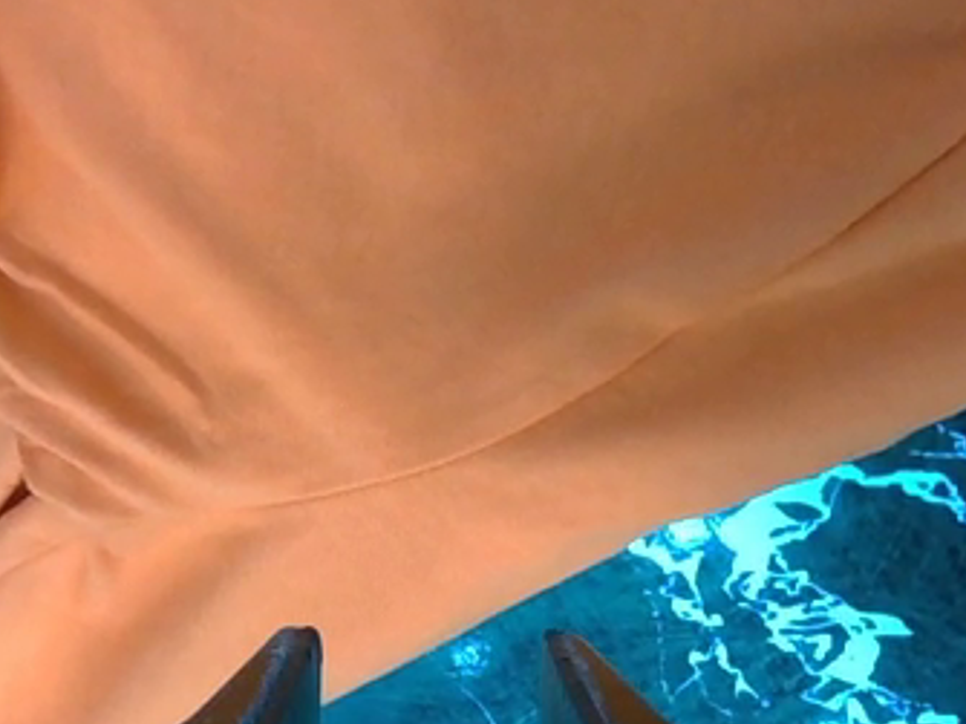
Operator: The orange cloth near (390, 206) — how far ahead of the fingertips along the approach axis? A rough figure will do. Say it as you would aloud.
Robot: Three inches.
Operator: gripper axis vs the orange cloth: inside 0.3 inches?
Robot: Nope.
